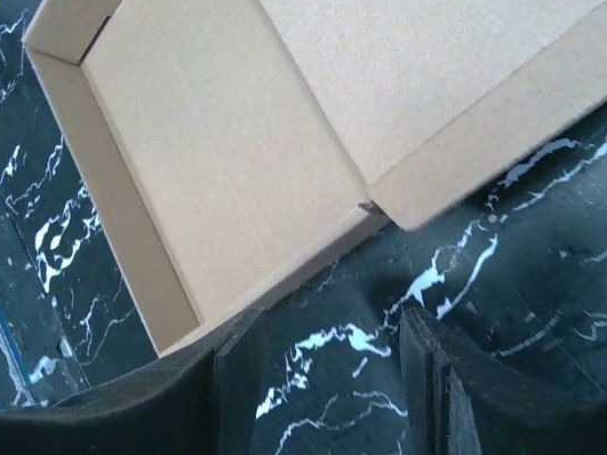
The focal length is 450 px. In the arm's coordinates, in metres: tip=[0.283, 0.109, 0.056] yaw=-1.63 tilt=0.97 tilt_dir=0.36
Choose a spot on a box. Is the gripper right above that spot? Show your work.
Box: pixel (244, 126)
Where the gripper would land: (386, 305)
Offset right in the image: about -0.073 m
Offset up in the image: about 0.082 m
Image right, in the arm's axes = (cos(yaw), sin(yaw)) = (cos(-1.63), sin(-1.63)) = (-0.059, -0.998)
Image up, in the arm's axes = (-sin(yaw), cos(yaw)) = (0.998, -0.059)
Move = offset right * image right + offset up * image up = -0.073 * (-0.059, -0.998) + 0.082 * (0.998, -0.059) = (0.086, 0.068) m
Target = tip + move = (0.283, 0.109) + (0.086, 0.068) = (0.369, 0.177) m
Length of the move = sqrt(0.086^2 + 0.068^2) = 0.110 m
Lined up (within 0.02 m)? 0.110 >= 0.02, so no
